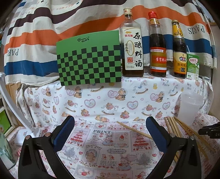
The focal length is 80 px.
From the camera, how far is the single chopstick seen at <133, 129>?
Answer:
23.3 centimeters
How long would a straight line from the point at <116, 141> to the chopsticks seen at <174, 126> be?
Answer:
19.7 centimeters
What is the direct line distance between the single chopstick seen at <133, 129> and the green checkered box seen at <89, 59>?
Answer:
23.5 centimeters
